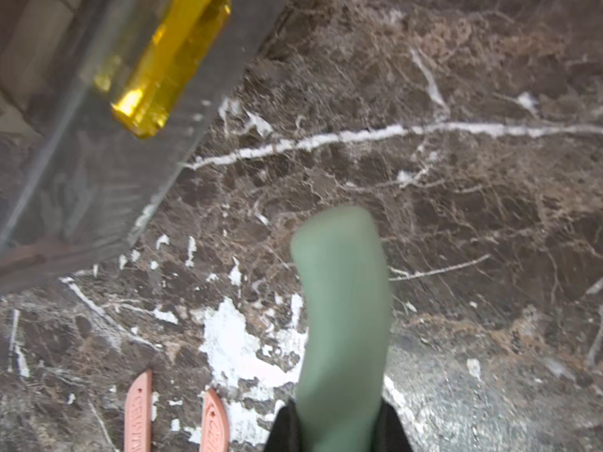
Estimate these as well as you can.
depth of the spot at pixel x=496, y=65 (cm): 19.5
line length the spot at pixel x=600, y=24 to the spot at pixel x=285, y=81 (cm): 16.7
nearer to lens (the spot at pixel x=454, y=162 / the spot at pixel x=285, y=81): spot at pixel x=454, y=162
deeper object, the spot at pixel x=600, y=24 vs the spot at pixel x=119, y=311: spot at pixel x=119, y=311
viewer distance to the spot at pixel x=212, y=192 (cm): 27.1
